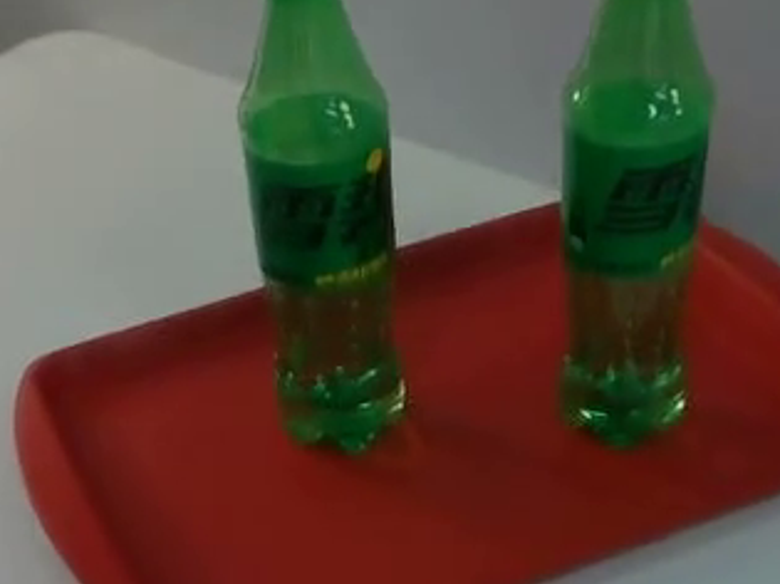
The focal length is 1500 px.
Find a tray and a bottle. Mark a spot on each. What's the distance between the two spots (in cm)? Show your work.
Tray: at (256, 558), depth ≈ 65.8 cm
Bottle: at (642, 95), depth ≈ 59.4 cm
Difference in the image plane ≈ 24.2 cm
Depth difference = 65.8 − 59.4 = 6.4 cm
Total distance = √(difference in the image plane² + depth difference²) = √(24.2² + 6.4²) = 25.0 cm
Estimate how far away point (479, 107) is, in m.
0.89
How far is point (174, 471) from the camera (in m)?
0.71
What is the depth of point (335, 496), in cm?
68.7
